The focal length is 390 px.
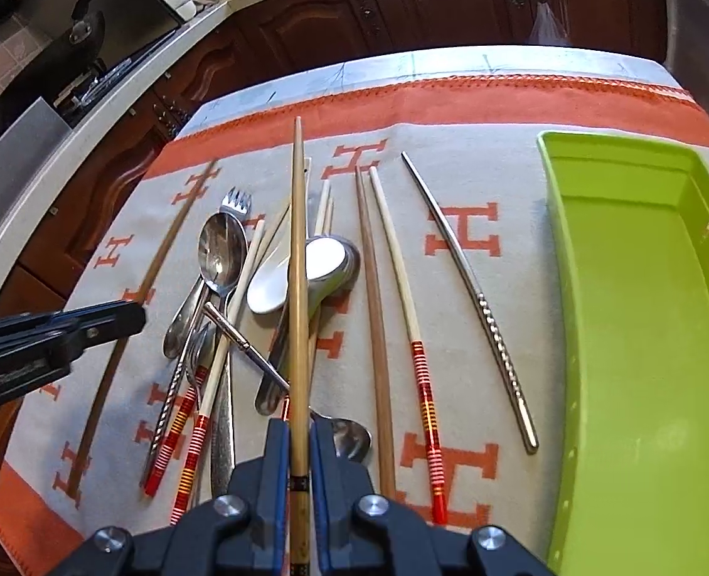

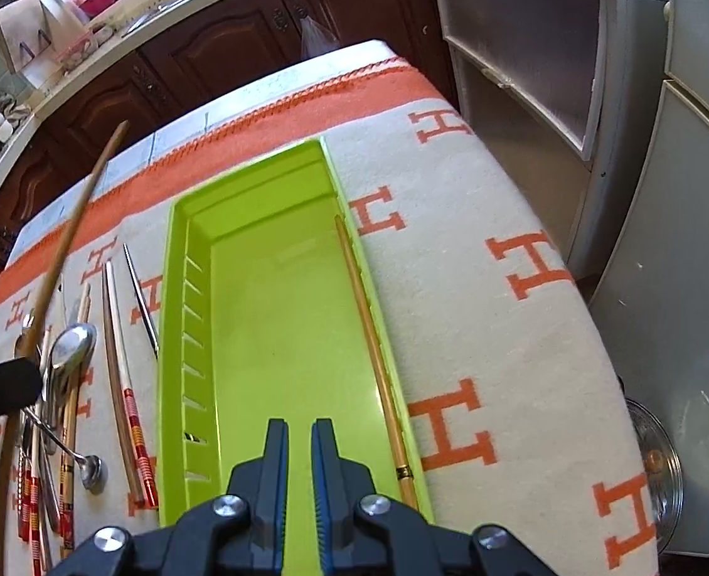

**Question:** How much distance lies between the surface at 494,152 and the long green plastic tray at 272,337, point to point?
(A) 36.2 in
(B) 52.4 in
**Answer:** A

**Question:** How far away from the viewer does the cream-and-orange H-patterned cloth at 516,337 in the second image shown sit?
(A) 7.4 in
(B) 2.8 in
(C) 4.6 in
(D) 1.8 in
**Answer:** A

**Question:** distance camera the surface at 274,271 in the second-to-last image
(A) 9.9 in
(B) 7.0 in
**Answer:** A

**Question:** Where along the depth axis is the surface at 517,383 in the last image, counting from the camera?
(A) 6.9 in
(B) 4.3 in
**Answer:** A

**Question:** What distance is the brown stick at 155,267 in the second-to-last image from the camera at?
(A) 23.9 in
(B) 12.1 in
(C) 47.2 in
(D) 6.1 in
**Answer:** B

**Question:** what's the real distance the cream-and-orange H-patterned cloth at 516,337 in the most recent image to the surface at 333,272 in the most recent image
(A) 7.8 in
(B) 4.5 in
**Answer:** B

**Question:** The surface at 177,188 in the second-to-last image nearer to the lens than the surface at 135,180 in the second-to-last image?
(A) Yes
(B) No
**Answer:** A

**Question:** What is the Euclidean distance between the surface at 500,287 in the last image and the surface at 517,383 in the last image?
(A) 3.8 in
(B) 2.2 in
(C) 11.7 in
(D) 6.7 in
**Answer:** B

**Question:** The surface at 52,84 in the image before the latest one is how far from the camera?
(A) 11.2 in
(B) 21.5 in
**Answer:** B

